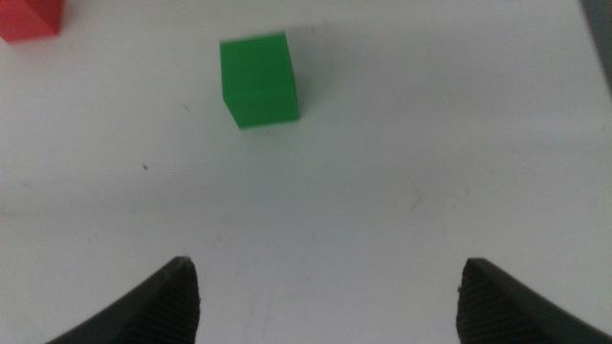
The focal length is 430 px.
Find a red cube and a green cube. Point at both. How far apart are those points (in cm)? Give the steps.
Red cube: at (31, 19), depth: about 38.5 cm
Green cube: at (258, 80), depth: about 31.9 cm
Difference in the image plane: about 22.0 cm
Depth difference = 38.5 - 31.9 = 6.6 cm
Total distance = sqrt(difference in the image plane^2 + depth difference^2) = sqrt(22.0^2 + 6.6^2) = 23.0 cm
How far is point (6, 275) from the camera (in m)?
0.328
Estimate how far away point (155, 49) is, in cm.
38.9
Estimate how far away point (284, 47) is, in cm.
32.7
